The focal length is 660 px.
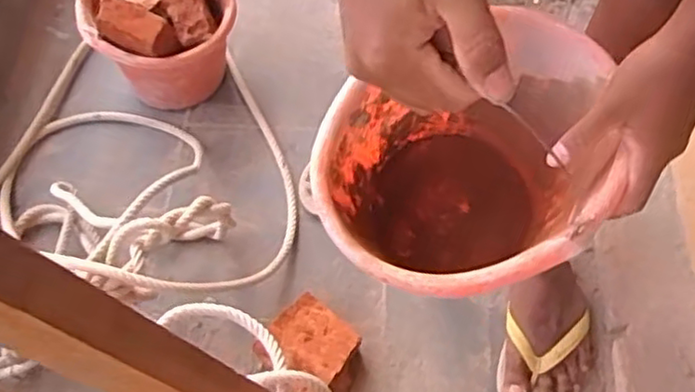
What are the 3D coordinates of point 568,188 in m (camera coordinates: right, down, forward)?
(0.195, -0.006, 0.590)

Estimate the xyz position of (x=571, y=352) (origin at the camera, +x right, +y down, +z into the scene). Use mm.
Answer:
(274, 192, 807)

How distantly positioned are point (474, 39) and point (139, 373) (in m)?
0.297

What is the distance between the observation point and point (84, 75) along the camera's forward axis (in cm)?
113.4

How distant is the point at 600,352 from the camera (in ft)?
2.706

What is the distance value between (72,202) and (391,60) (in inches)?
28.20

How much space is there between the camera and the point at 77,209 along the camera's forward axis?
90.1cm

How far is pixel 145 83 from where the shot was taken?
105.8cm

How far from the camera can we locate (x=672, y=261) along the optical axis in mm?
850

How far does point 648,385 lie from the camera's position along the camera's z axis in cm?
76.8

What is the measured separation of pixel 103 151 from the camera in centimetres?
104.8

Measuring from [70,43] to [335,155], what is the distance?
842 millimetres

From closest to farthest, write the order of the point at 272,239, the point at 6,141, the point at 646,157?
the point at 646,157, the point at 272,239, the point at 6,141

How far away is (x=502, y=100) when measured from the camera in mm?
333

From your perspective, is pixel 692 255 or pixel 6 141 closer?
pixel 692 255

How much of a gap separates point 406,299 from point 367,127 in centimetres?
37.6

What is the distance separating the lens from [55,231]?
0.965m

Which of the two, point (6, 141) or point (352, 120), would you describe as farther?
point (6, 141)

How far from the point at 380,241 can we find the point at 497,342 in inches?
11.33

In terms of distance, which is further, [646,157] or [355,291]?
[355,291]

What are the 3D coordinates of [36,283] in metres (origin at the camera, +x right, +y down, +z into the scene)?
(-0.170, 0.048, 0.357)

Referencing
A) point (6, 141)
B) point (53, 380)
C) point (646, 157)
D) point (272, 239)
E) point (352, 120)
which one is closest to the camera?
point (646, 157)

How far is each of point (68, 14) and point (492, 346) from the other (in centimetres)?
94.7
